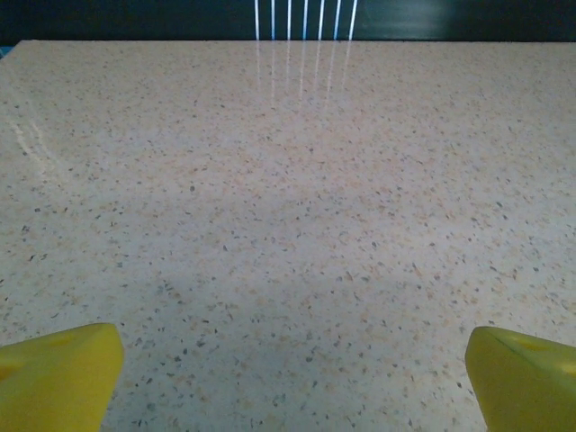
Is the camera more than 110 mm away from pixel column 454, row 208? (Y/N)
Y
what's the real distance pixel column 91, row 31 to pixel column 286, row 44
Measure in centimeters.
My estimate is 26 cm.
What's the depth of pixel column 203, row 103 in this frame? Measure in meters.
Depth: 0.32 m.
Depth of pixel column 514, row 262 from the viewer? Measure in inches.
Estimated at 8 in.
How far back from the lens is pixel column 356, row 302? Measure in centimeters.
Somewhere near 19 cm.
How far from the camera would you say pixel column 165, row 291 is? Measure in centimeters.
About 19 cm from the camera.
